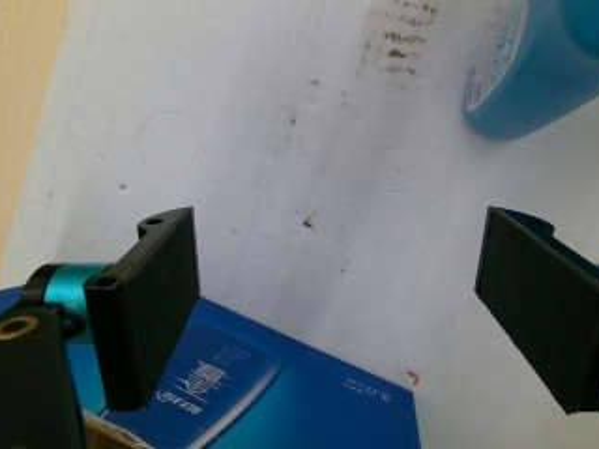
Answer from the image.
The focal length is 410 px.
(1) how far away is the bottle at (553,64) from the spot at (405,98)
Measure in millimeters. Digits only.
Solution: 139
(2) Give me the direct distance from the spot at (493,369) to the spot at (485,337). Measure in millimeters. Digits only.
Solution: 23
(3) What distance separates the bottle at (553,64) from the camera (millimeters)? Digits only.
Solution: 150
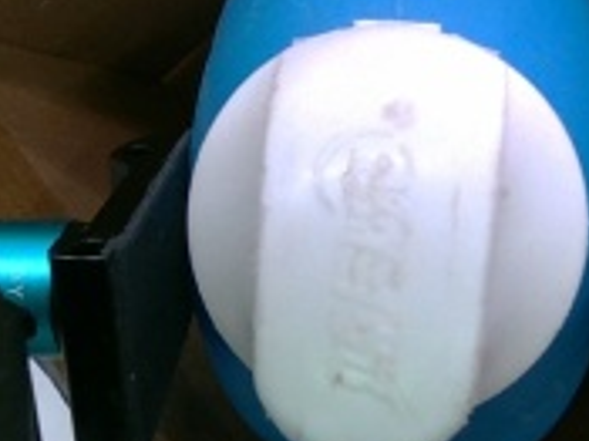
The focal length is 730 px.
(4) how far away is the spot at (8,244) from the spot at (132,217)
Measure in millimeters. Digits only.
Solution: 14
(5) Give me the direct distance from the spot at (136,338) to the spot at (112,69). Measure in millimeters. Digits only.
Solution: 143
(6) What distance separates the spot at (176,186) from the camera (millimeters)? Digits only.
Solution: 96
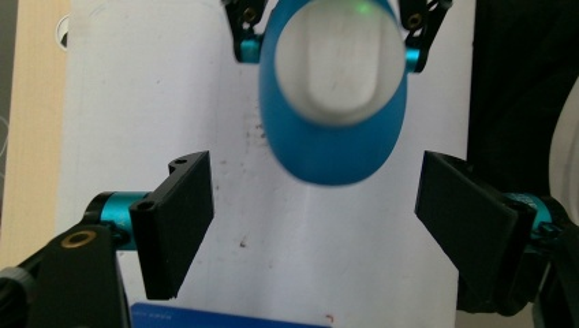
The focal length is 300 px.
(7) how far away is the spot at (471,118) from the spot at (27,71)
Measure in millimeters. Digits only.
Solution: 586
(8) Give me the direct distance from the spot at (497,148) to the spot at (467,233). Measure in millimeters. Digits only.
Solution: 341
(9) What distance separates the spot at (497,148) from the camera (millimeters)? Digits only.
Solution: 353
